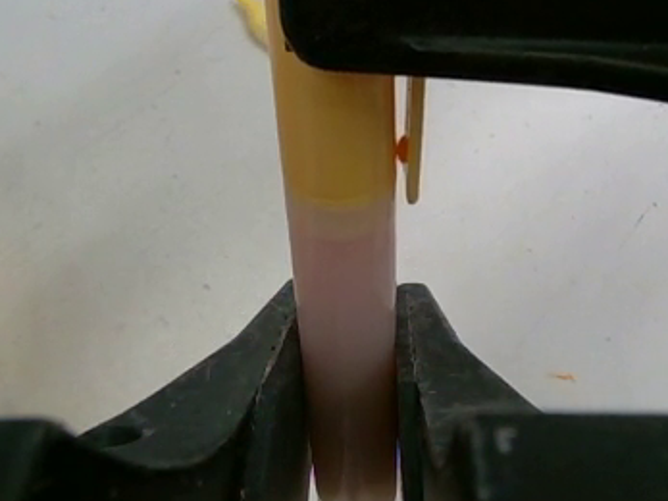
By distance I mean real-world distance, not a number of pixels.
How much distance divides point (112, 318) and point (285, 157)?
25.8 cm

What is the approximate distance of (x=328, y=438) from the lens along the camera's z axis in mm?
117

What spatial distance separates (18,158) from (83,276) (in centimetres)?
6.7

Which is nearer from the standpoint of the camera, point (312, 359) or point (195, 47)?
point (312, 359)

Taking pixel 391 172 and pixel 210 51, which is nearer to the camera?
pixel 391 172

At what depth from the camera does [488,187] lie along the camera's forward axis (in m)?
0.395

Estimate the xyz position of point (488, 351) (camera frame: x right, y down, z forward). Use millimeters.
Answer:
(73, 47, 356)

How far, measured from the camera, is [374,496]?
4.88 inches

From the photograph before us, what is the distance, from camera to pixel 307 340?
0.363 ft

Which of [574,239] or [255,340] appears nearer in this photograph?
[255,340]

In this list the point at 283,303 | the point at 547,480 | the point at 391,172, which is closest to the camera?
the point at 547,480

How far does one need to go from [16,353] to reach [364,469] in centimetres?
24.3

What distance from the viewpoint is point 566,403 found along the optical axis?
35.1 centimetres

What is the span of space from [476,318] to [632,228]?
0.109 meters

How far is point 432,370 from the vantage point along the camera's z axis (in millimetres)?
96

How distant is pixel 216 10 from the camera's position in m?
0.414

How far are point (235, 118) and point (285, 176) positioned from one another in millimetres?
299

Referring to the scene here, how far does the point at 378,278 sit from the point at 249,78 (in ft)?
1.032

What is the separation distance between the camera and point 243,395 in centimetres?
9.0

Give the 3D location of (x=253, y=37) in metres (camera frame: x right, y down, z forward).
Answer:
(-0.044, -0.116, 0.410)

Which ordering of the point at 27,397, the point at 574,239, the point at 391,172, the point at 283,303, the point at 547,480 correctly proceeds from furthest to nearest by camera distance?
the point at 574,239 → the point at 27,397 → the point at 283,303 → the point at 391,172 → the point at 547,480

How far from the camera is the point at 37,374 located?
320mm

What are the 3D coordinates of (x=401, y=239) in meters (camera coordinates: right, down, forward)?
(0.034, -0.005, 0.373)
